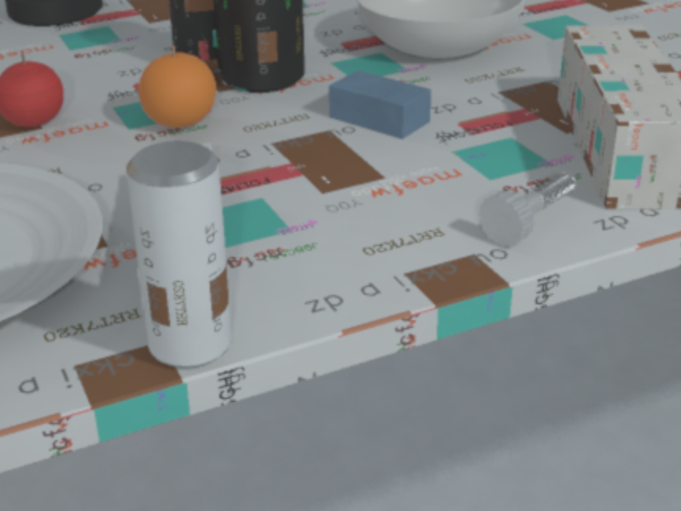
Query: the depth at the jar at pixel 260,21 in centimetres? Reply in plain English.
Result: 94.1 centimetres, roughly.
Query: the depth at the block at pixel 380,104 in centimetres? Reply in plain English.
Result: 89.1 centimetres, roughly.
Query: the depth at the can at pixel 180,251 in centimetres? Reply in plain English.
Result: 57.4 centimetres, roughly.
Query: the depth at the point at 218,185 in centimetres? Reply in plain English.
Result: 57.6 centimetres, roughly.
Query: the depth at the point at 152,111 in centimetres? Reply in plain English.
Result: 89.2 centimetres, roughly.
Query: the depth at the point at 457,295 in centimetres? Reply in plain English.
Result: 69.0 centimetres, roughly.
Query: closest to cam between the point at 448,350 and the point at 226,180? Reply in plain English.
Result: The point at 226,180 is closest.
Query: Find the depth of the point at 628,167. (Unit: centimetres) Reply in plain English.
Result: Close to 76.8 centimetres.
